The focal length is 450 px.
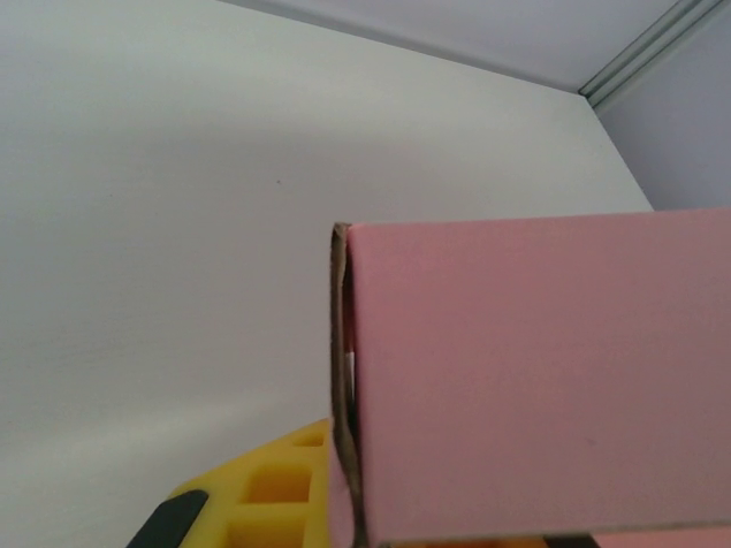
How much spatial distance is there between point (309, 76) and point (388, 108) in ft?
0.248

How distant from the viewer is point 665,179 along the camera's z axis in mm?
620

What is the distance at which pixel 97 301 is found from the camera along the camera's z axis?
0.210 meters

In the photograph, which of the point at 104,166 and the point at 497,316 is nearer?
the point at 497,316

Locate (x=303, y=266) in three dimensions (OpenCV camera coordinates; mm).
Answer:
(-38, -5, 278)

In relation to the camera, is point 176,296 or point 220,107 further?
point 220,107

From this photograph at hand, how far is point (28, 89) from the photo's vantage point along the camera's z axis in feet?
0.785

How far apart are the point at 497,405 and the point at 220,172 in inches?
10.19

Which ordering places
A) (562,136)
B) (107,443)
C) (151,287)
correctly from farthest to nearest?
(562,136) > (151,287) > (107,443)

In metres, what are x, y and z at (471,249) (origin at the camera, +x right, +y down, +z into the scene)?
(0.016, -0.004, 0.067)

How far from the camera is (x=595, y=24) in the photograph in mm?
562

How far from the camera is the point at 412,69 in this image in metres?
0.447

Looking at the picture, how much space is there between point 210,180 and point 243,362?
114 mm

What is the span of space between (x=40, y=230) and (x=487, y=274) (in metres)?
0.226

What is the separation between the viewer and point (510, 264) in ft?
0.216

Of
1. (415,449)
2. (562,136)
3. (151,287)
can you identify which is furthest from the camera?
(562,136)

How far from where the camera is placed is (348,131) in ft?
1.172

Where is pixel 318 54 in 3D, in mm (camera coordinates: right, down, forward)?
(-40, -187, 384)

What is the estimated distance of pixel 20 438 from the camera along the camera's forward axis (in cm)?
17.3

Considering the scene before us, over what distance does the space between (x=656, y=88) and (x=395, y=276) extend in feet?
2.398

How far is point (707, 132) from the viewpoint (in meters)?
0.577

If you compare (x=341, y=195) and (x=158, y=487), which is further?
(x=341, y=195)
